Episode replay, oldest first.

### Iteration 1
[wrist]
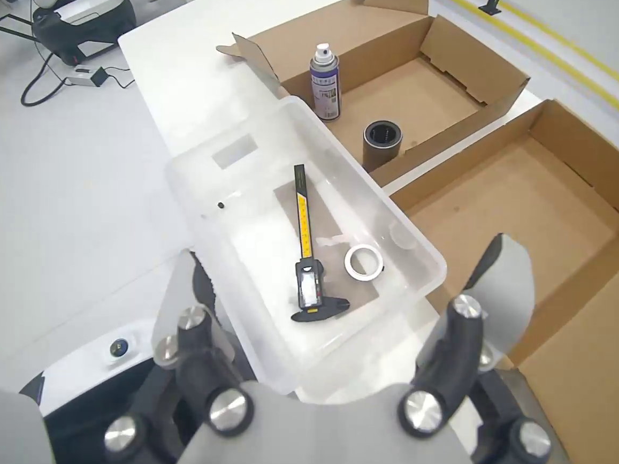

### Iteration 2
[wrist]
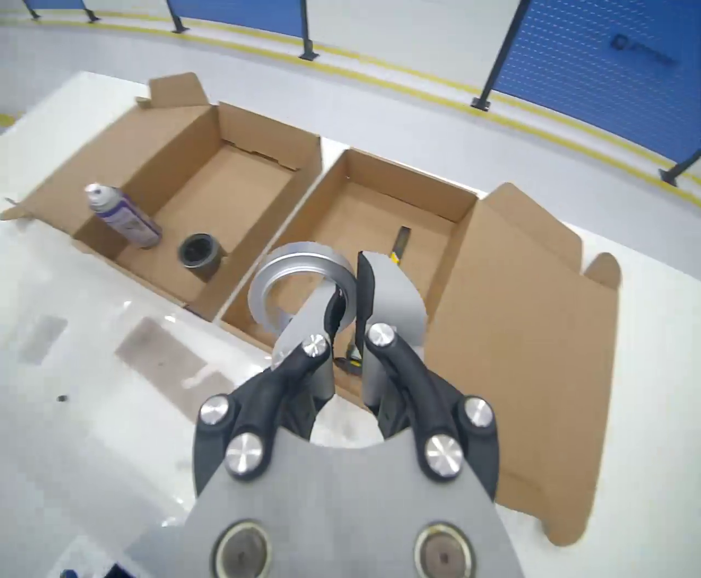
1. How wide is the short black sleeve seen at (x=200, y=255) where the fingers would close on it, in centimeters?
5.6cm
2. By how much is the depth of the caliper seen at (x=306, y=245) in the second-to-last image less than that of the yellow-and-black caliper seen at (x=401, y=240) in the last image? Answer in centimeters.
5.6cm
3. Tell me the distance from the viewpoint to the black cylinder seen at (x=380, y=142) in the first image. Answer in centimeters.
36.0cm
